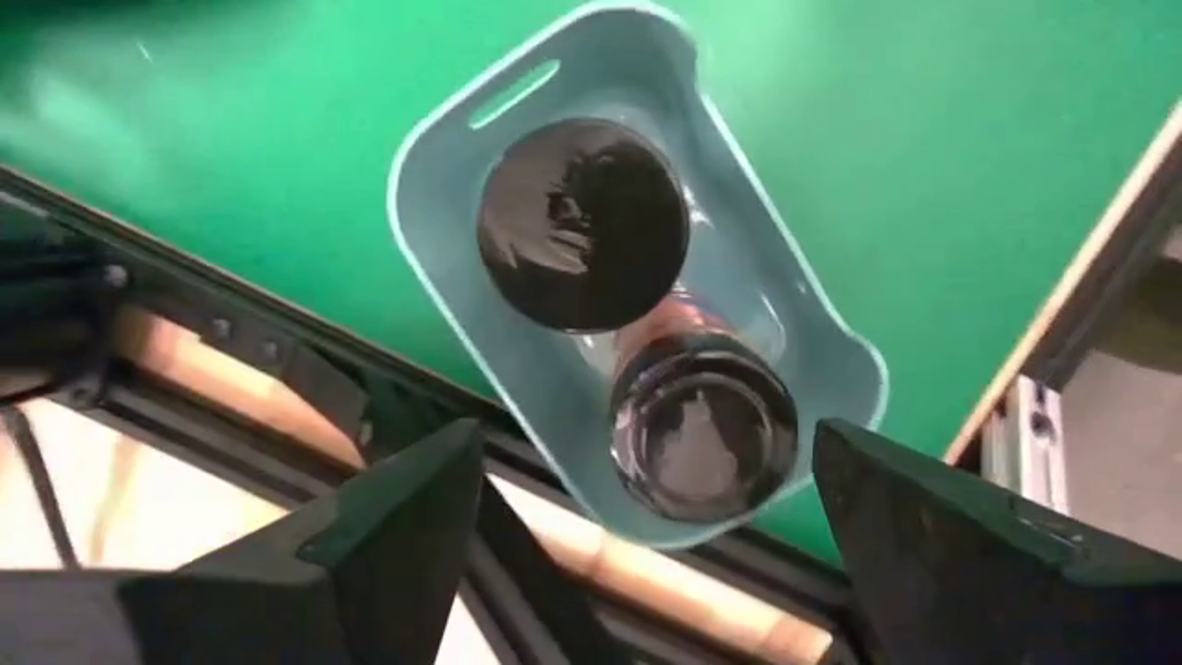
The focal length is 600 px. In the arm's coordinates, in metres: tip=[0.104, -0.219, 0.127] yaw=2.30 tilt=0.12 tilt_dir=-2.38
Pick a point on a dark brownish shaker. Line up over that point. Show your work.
Dark brownish shaker: pixel (704, 407)
Going straight down, the gripper lands at: (641, 392)
Gap right in the image ≈ 0.014 m
Gap up in the image ≈ -0.003 m
Image right, in the arm's axes = (cos(yaw), sin(yaw)) = (cos(2.30), sin(2.30)) = (-0.666, 0.746)
Image up, in the arm's axes = (-sin(yaw), cos(yaw)) = (-0.746, -0.666)
Move = gap right · image right + gap up · image up = 0.014 · (-0.666, 0.746) + (-0.003) · (-0.746, -0.666) = (-0.007, 0.012) m
Goal = tip + move = (0.104, -0.219) + (-0.007, 0.012) = (0.097, -0.207) m
Distance to move = √((-0.007)² + 0.012²) = 0.014 m
Lined up already (within 0.02 m)? 0.014 < 0.02, so yes
